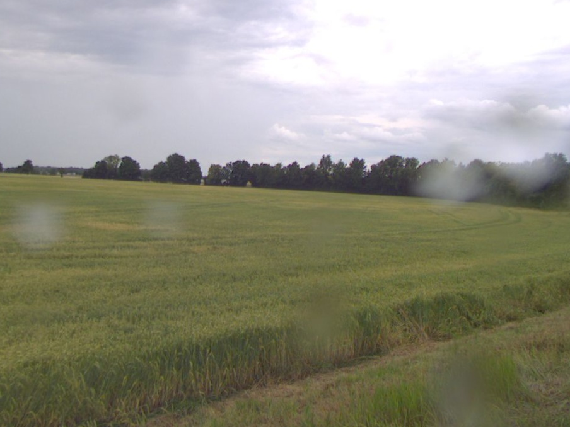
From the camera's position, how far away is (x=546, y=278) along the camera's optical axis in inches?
663

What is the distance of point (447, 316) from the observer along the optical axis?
12043mm

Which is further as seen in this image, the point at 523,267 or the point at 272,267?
the point at 523,267

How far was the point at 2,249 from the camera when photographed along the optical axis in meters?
17.8

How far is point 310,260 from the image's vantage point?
1921 centimetres

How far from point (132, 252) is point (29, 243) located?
11.3ft

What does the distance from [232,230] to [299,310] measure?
21236mm

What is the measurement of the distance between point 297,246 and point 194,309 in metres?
14.4

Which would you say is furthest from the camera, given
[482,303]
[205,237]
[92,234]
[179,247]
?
[205,237]

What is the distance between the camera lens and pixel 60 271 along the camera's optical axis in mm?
13911

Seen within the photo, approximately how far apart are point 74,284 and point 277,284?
4550 millimetres

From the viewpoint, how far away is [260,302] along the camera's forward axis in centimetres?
1130

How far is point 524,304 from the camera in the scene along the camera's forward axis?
15.1 meters

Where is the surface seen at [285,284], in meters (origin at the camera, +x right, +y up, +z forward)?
(-0.03, -1.52, 14.10)

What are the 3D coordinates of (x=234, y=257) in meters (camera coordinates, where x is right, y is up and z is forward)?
(-1.61, -1.31, 19.52)

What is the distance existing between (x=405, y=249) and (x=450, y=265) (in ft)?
14.0

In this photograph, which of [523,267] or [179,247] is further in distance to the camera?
[179,247]

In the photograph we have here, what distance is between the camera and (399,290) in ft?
43.9

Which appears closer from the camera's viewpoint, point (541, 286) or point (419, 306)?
point (419, 306)

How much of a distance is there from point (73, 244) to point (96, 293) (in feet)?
28.5

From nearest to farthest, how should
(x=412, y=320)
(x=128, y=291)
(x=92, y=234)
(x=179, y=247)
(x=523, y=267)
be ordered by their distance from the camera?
(x=412, y=320) < (x=128, y=291) < (x=523, y=267) < (x=179, y=247) < (x=92, y=234)

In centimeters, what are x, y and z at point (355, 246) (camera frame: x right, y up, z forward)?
(271, -126, 2538)

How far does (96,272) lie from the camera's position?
45.8ft
